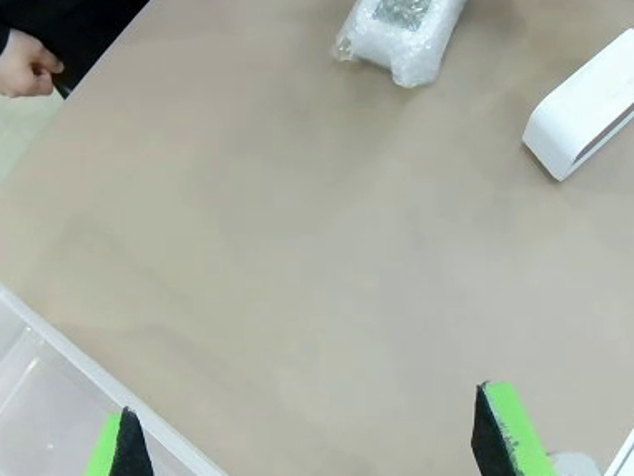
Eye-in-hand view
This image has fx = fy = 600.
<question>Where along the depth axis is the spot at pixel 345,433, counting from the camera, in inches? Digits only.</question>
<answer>17.5</answer>
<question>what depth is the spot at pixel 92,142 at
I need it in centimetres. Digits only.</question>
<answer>54.5</answer>
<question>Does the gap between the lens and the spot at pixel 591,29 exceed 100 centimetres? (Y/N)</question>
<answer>N.</answer>
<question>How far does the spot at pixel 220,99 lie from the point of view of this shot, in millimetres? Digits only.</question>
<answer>539</answer>
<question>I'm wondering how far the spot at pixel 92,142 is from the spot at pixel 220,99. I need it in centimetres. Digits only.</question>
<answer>13.2</answer>
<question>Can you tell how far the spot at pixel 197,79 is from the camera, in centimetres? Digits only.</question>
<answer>54.8</answer>
